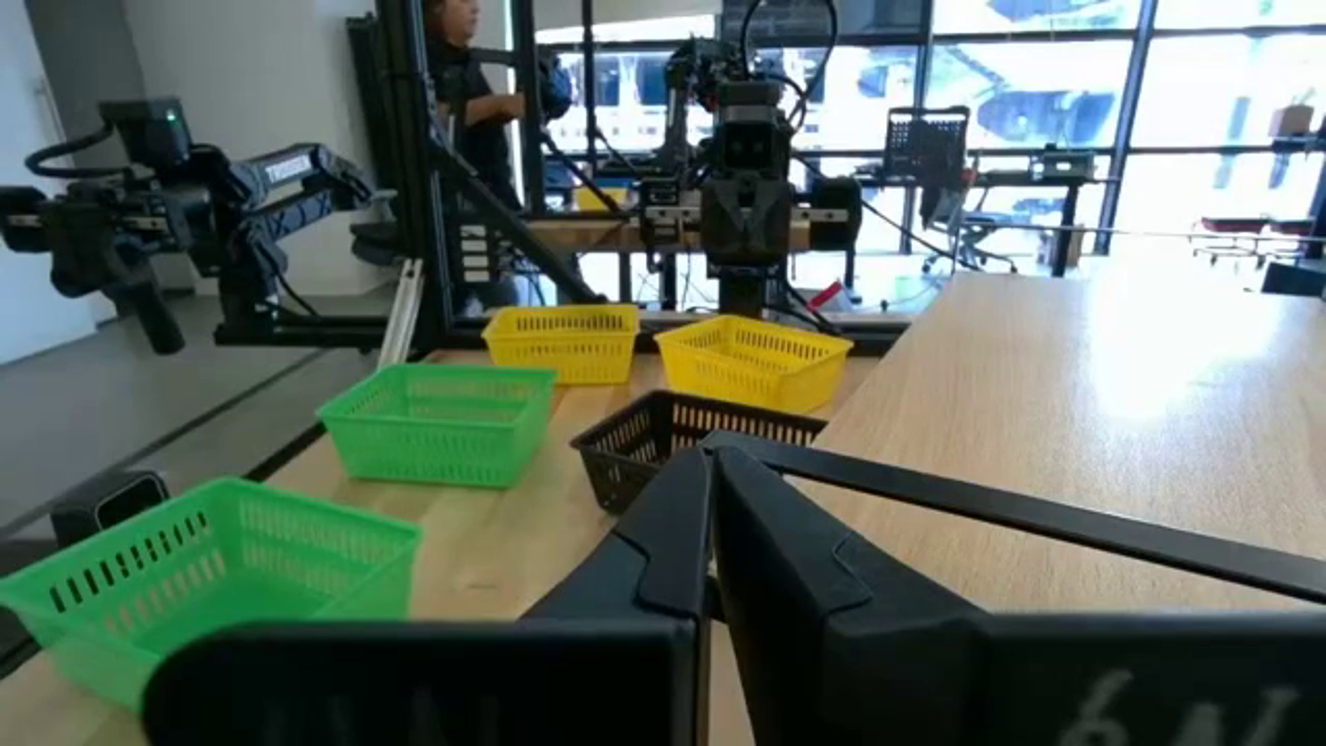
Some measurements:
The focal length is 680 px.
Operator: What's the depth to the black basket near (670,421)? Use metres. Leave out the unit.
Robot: 0.514
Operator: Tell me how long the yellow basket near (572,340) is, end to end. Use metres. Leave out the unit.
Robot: 0.141
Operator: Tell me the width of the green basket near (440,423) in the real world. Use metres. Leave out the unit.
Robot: 0.157
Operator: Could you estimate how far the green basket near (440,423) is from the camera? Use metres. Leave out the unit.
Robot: 0.463
